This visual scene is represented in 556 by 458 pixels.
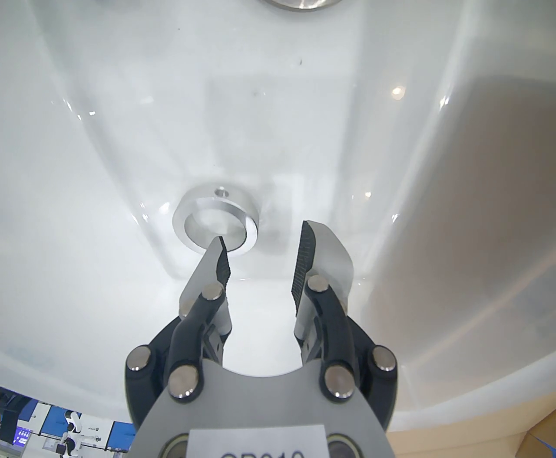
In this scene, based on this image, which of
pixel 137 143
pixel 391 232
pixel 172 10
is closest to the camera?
pixel 172 10

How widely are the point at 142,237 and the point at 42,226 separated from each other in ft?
0.251

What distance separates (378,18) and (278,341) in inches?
7.79

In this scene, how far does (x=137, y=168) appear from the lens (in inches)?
4.63

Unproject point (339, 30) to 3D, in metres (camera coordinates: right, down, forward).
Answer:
(0.026, -0.078, 0.076)

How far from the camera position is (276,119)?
99 mm

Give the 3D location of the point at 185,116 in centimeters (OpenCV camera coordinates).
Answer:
(-4.3, -5.5, 9.9)

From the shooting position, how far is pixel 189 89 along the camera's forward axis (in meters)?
0.092

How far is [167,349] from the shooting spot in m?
0.073

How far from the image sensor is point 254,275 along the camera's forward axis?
18.2 centimetres

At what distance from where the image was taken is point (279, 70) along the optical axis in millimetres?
86

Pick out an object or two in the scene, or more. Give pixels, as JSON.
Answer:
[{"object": "silver ring", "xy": [216, 216]}]

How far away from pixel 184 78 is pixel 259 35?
37mm

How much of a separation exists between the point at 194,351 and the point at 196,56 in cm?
11.2

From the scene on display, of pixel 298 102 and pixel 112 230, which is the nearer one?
pixel 298 102

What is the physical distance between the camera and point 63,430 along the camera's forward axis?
7.225 ft

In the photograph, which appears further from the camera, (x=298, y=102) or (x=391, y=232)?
(x=391, y=232)

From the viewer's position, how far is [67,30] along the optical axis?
0.075 m
